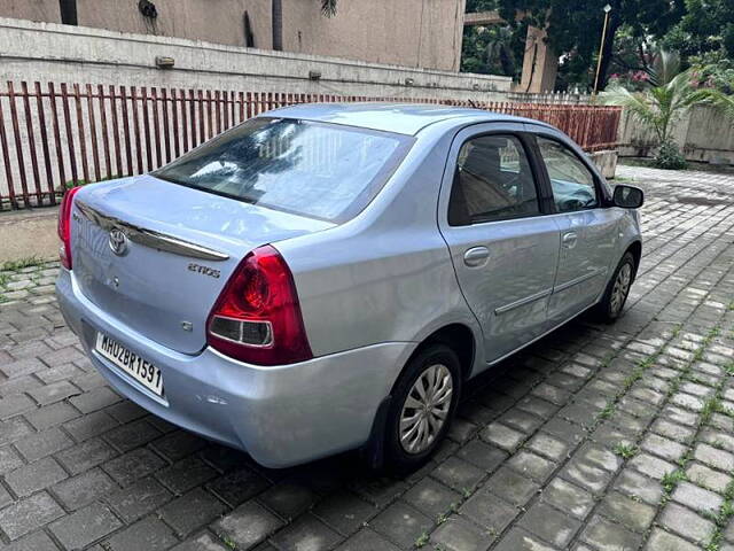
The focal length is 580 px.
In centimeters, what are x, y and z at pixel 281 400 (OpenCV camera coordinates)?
(-30, 44, 207)

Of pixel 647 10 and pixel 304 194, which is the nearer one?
pixel 304 194

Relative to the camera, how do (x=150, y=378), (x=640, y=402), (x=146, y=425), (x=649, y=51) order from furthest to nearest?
(x=649, y=51), (x=640, y=402), (x=146, y=425), (x=150, y=378)

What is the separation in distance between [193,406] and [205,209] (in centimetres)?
80

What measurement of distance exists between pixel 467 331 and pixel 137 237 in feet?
5.20

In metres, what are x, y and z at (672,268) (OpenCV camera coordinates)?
(3.51, -0.09, 6.67)

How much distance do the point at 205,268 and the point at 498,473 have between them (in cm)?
173

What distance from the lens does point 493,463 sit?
290 centimetres

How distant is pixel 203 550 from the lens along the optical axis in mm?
2244

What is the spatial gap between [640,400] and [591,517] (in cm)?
133

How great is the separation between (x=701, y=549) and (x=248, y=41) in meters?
15.0

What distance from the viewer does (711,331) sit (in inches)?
190

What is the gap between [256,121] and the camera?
339cm

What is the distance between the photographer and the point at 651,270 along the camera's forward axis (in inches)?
257

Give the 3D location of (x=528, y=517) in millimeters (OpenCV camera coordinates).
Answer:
(703, 1053, 2535)

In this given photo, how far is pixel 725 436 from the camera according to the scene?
3.28 metres

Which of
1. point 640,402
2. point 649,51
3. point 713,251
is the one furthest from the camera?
point 649,51

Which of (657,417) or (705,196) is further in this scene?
(705,196)

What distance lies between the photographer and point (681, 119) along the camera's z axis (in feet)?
60.6

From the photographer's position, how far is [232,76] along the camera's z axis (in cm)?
1126

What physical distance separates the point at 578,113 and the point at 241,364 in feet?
41.8

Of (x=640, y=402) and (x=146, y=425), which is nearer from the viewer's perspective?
(x=146, y=425)

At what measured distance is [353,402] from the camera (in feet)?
7.48
